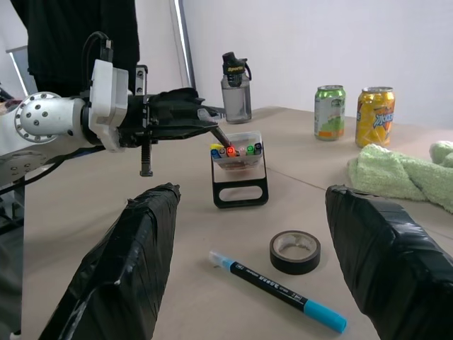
Give your best guess for how wide the pen holder near x=241, y=170 is.
A. 80mm
B. 157mm
A.
Which one is more in the foreground, the pen holder near x=241, y=170 or the blue pen near x=312, y=308?
A. the pen holder
B. the blue pen
B.
